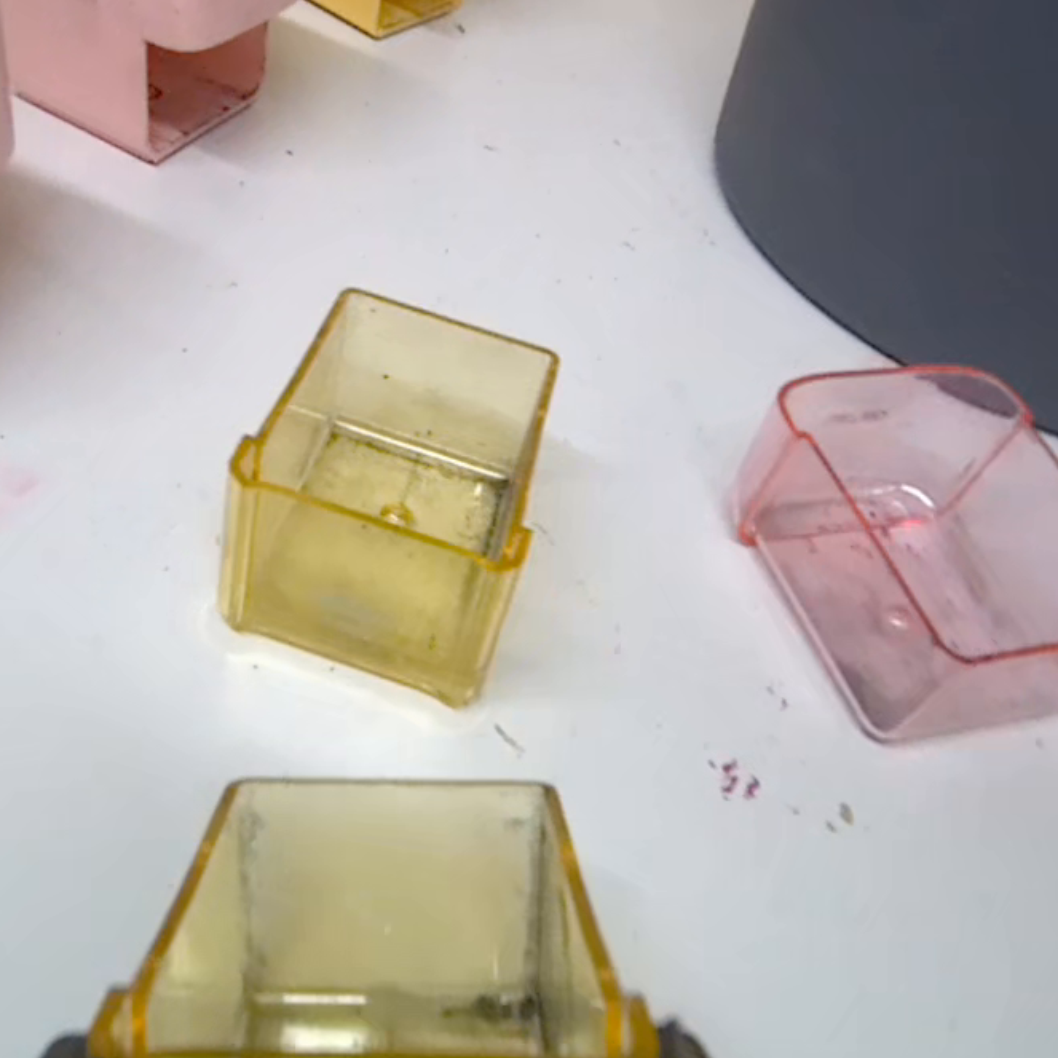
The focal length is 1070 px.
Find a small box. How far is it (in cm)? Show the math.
Pixel: (958, 576)
Opposite edges: (807, 635), (1054, 456)
Span in the image = √((1054 − 807)² + (635 − 456)²) = 305 px
Physical span ≈ 6.2 cm
Distance from the camera = focal length × physical span ÷ span in the image = 1070 × 6.2 ÷ 305 = 21.8 cm
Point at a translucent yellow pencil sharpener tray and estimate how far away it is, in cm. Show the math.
Pixel: (383, 469)
Opposite edges: (329, 656), (442, 318)
Span in the image = √((442 − 329)² + (656 − 318)²) = 356 px
Physical span ≈ 6.8 cm
Distance from the camera = focal length × physical span ÷ span in the image = 1070 × 6.8 ÷ 356 = 20.4 cm
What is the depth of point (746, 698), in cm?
19.6
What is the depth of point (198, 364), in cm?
24.1
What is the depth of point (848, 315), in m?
0.276
